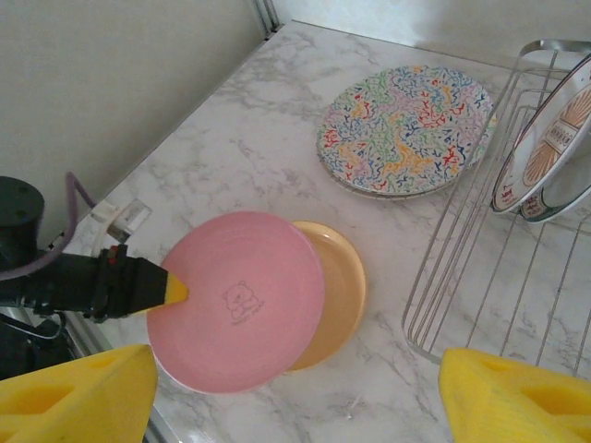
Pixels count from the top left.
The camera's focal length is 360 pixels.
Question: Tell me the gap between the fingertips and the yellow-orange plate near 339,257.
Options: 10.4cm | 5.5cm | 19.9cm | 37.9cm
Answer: 37.9cm

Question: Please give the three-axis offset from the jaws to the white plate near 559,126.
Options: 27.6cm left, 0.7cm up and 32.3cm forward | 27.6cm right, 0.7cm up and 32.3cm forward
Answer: 27.6cm right, 0.7cm up and 32.3cm forward

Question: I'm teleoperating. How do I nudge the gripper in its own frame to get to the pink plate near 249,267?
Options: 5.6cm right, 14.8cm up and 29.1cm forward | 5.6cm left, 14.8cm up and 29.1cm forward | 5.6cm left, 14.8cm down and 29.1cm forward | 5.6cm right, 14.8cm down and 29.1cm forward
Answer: 5.6cm left, 14.8cm down and 29.1cm forward

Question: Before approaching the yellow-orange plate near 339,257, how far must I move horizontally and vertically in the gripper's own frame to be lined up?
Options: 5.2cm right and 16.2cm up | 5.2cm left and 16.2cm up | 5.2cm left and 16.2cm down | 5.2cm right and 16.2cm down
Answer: 5.2cm right and 16.2cm down

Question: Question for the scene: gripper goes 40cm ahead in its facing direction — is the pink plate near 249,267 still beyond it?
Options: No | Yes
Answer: No

